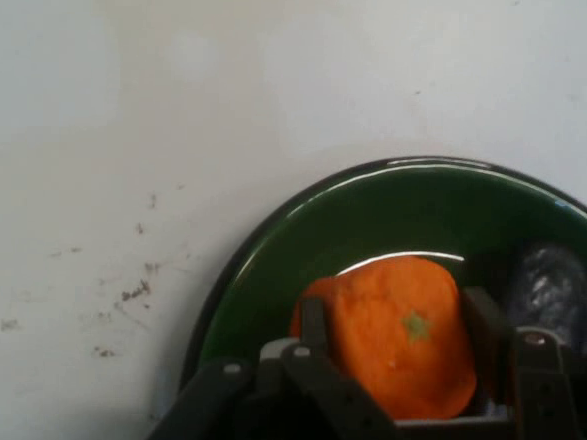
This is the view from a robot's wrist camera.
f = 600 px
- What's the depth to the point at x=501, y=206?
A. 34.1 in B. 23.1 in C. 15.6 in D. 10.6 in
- D
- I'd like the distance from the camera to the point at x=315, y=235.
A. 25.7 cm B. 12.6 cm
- A
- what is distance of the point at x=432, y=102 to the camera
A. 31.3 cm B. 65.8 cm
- A
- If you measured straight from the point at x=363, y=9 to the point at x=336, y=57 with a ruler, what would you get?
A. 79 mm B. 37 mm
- B
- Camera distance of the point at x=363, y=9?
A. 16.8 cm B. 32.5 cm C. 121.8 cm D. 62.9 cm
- B
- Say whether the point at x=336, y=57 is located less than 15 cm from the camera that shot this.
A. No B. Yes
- A
